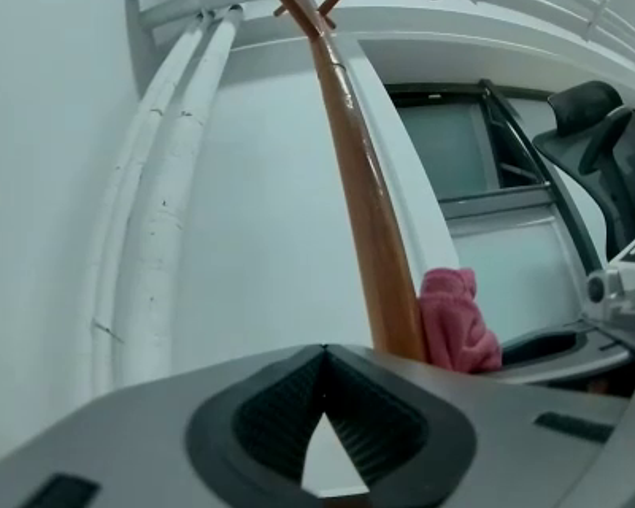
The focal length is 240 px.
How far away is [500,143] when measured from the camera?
3.418 ft

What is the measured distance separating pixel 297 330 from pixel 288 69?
3.425ft

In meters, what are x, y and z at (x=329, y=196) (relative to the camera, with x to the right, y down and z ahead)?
(0.034, -0.165, 0.669)

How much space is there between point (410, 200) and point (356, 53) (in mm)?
823

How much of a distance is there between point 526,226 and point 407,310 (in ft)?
3.593

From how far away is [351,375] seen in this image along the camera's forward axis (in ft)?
0.290

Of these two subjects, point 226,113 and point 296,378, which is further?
point 226,113

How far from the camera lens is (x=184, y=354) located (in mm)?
541

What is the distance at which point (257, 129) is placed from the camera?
764mm

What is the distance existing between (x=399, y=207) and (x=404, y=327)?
57.4 centimetres

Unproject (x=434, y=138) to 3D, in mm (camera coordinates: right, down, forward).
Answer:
(615, -599, 1100)

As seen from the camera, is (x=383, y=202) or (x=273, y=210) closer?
(x=383, y=202)

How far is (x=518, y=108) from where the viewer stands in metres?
1.074

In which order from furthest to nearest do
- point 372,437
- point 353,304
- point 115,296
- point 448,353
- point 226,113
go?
point 226,113
point 353,304
point 115,296
point 448,353
point 372,437

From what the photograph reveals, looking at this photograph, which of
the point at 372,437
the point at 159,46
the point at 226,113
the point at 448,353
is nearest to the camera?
the point at 372,437

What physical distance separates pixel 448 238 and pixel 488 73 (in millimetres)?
1244

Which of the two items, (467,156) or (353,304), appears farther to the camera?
(467,156)

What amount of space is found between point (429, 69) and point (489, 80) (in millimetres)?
442

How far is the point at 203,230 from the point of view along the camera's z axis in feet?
2.135

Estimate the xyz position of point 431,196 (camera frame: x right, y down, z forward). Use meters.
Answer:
(0.339, -0.170, 0.661)

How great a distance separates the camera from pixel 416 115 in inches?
44.19

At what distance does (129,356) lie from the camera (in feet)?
1.062

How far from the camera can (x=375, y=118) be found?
29.96 inches
